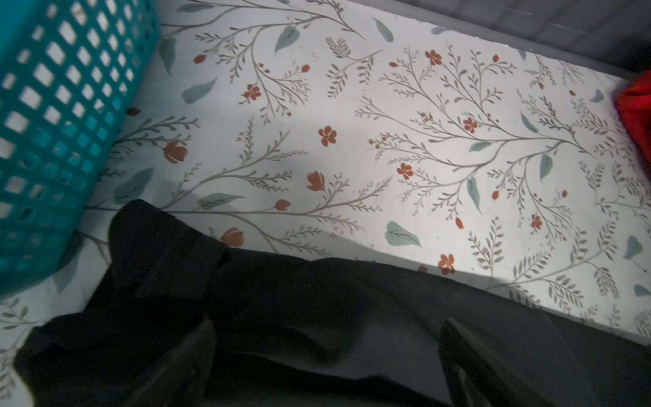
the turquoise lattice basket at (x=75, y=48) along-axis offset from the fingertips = 6.6cm.
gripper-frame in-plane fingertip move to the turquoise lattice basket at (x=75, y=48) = Left by 11.5cm, up by 10.0cm.
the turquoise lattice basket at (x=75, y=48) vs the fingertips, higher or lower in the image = Higher.
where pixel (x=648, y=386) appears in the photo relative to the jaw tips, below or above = Below.
